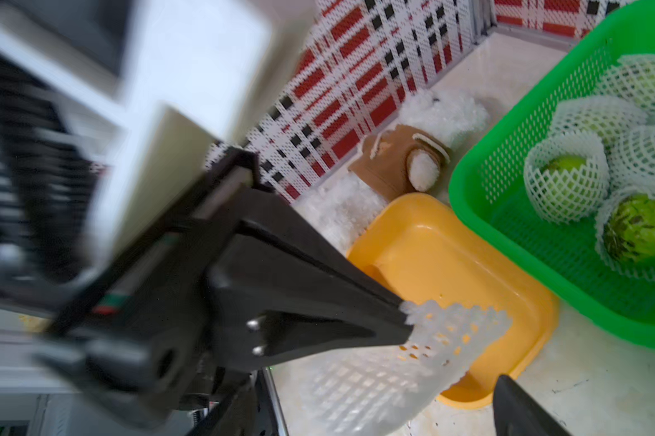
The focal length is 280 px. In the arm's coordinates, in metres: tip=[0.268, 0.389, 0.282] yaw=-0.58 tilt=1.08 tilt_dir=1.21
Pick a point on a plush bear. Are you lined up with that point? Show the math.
Plush bear: at (398, 166)
Spot straight below the gripper: (403, 407)
Error right in the image: about -0.032 m
Error up in the image: about 0.293 m
Image right, in the arm's axes = (cos(yaw), sin(yaw)) = (cos(-0.58), sin(-0.58)) = (0.836, -0.548)
Image up, in the arm's axes = (-sin(yaw), cos(yaw)) = (0.548, 0.836)
Move = error right * image right + error up * image up = -0.032 * (0.836, -0.548) + 0.293 * (0.548, 0.836) = (0.134, 0.262) m
Target = tip + move = (0.268, 0.389) + (0.134, 0.262) = (0.402, 0.651) m
Distance to move = sqrt(0.134^2 + 0.262^2) = 0.294 m
Lined up (within 0.02 m)? 0.294 >= 0.02, so no
